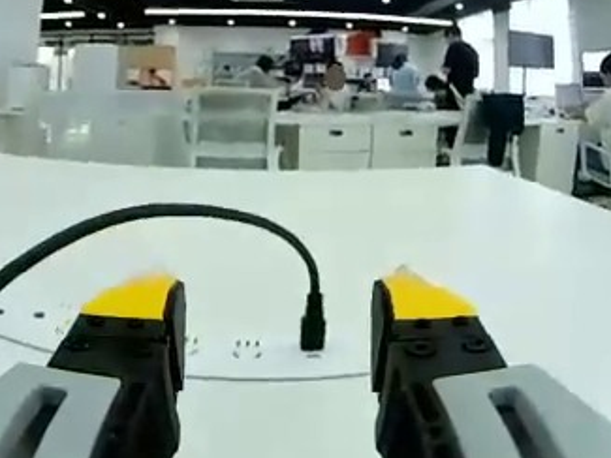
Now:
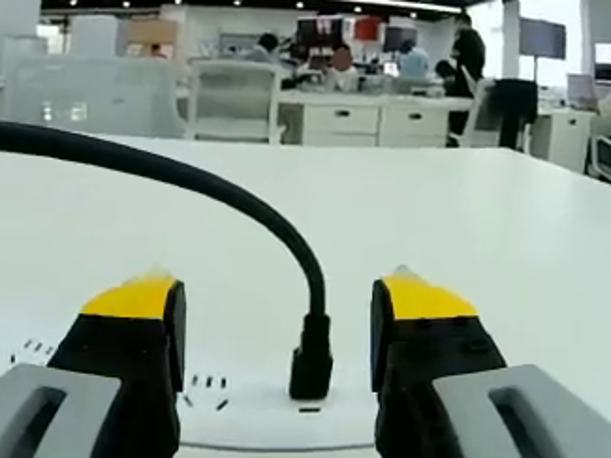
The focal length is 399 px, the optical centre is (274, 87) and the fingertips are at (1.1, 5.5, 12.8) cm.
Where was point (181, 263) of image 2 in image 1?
[181, 260]
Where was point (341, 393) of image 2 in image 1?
[338, 346]
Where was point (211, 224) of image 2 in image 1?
[213, 229]
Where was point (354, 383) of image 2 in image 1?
[350, 340]
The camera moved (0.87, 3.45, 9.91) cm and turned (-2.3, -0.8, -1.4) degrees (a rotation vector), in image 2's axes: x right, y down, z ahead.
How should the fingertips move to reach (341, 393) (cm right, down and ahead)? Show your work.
Same point in image 1: (338, 346)
Lens distortion: too large to triangulate
Depth by eye ≈ 13.5 cm
Right of the camera ≈ 2.9 cm
Down from the camera ≈ 13.4 cm
Offset = (right, down, depth) - fingertips = (2.9, 13.4, 13.5) - (1.1, 5.5, 12.8) = (1.8, 7.9, 0.7) cm
If I closed now, would that point be between the fingertips? no
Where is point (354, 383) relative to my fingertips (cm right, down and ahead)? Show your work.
Same point in image 1: (350, 340)
Lens distortion: too large to triangulate
Depth by eye ≈ 14.1 cm
Right of the camera ≈ 3.6 cm
Down from the camera ≈ 13.4 cm
Offset = (right, down, depth) - fingertips = (3.6, 13.4, 14.1) - (1.1, 5.5, 12.8) = (2.5, 7.9, 1.3) cm
If I closed now, would that point be between the fingertips? no
